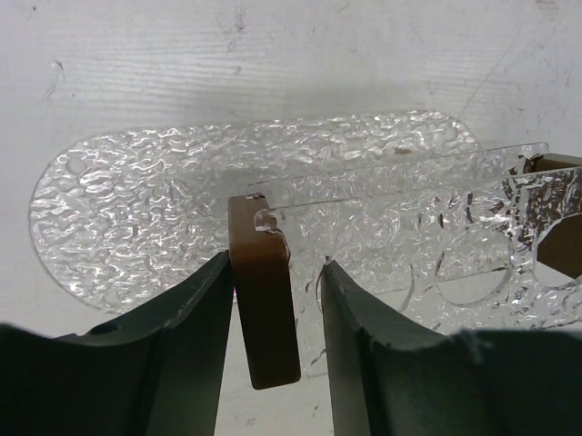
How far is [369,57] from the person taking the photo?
8.32 inches

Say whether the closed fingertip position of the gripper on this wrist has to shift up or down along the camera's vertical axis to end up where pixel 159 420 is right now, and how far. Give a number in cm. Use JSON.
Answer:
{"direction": "down", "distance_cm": 2.2}

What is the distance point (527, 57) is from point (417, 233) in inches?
6.68

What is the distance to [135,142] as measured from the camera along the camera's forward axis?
0.653 ft

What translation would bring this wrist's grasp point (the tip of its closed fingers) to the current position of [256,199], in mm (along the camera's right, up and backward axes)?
(-11, 28, -27)

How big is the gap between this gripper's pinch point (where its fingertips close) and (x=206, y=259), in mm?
92

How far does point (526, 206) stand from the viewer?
160 mm

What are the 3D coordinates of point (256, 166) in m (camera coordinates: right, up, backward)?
(-0.019, 0.033, -0.217)

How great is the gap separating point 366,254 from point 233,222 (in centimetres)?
5.7

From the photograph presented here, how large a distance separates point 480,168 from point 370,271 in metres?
0.118

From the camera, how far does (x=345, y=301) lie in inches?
3.70

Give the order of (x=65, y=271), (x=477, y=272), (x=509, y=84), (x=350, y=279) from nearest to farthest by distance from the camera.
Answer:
(x=350, y=279)
(x=477, y=272)
(x=65, y=271)
(x=509, y=84)

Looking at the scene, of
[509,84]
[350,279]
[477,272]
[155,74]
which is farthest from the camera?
[509,84]

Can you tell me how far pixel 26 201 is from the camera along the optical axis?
198 millimetres

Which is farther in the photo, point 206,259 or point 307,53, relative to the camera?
point 206,259

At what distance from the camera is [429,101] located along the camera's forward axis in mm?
227

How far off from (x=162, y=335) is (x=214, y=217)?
15.7 centimetres

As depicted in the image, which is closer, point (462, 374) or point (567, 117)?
point (462, 374)

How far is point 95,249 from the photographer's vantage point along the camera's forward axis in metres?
0.213

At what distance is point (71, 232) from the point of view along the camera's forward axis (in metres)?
0.207

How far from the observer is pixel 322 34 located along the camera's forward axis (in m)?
0.202

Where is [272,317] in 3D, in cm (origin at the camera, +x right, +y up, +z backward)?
(-0.6, -3.3, -12.4)

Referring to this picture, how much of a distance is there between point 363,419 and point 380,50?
20.5cm

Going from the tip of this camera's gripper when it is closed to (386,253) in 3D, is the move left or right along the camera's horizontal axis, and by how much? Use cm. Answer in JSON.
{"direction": "right", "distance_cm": 4.7}

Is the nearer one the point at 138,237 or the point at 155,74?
the point at 155,74

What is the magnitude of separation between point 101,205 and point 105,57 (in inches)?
3.16

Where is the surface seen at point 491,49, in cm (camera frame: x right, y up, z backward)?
(12.9, 11.0, -22.4)
